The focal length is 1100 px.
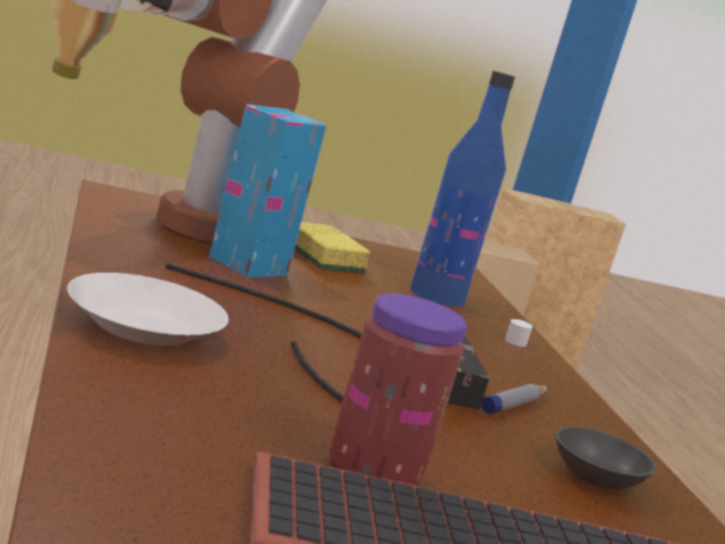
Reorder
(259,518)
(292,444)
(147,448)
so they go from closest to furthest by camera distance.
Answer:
(259,518) < (147,448) < (292,444)

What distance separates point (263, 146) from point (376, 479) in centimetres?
55.7

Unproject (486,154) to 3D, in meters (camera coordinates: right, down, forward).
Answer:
(0.155, -0.147, 1.381)

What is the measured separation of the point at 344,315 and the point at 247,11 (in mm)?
396

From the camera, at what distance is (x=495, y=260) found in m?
2.889

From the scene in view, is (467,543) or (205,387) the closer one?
(467,543)

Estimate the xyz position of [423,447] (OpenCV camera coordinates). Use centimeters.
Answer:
(4.7, 13.6, 85.3)

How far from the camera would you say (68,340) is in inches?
38.38

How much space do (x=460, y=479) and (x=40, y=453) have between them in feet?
1.131

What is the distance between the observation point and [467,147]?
4.550ft

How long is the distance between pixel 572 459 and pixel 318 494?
0.280m

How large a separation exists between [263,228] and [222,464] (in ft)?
1.664

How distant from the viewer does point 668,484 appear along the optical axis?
1034 millimetres

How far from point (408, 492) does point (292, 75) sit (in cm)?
72.2

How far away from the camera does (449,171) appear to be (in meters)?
1.400

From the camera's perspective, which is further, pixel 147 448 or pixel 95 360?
pixel 95 360

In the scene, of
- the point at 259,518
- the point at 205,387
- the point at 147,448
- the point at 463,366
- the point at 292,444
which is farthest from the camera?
the point at 463,366

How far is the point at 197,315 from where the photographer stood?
1.094 meters

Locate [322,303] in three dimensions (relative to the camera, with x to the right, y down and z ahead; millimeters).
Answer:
(-47, 37, 1290)

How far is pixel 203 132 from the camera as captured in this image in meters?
1.406

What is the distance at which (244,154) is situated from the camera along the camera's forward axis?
4.275ft

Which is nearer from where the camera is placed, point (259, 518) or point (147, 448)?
point (259, 518)

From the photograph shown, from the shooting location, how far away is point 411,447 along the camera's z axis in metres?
0.846
